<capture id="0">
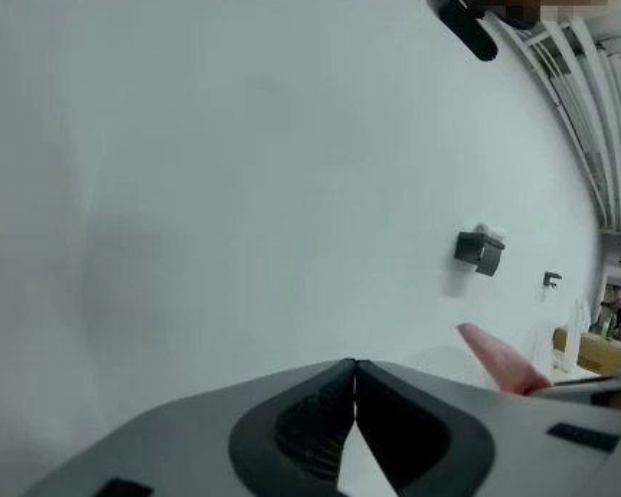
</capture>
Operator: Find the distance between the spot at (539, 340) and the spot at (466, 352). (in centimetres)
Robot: 32.3
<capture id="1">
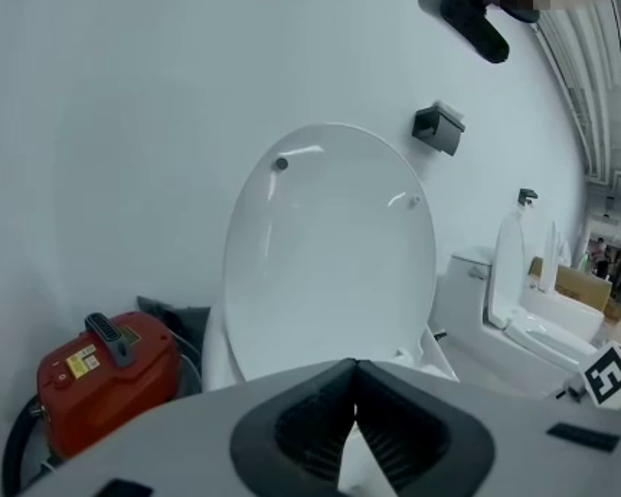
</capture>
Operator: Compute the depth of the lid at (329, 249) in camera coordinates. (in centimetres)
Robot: 31.2
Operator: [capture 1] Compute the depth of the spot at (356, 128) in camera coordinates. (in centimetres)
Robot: 31.5
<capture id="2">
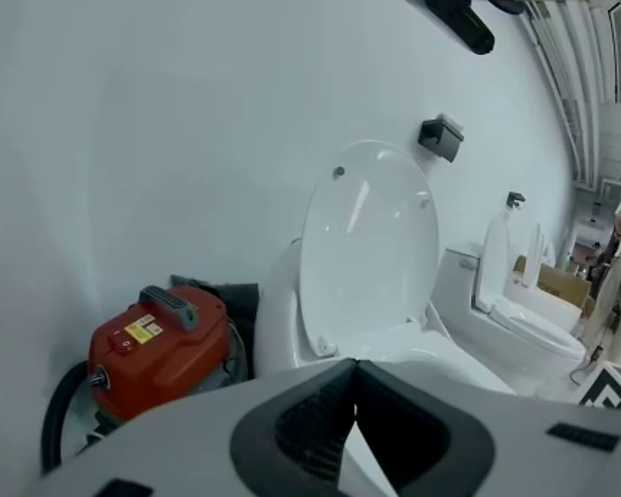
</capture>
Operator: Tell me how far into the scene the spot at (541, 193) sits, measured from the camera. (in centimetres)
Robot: 153.7
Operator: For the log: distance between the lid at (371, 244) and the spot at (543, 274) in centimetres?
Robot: 244.8
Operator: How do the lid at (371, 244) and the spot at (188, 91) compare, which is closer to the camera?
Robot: lid at (371, 244)
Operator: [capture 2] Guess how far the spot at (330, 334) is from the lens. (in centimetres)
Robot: 37.2
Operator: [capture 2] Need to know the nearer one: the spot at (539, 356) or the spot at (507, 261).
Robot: spot at (539, 356)
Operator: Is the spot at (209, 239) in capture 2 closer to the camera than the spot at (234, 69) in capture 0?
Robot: No.
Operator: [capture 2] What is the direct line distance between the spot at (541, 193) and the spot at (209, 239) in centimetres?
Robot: 296.8
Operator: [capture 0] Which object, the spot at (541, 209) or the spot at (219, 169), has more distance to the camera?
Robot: spot at (541, 209)
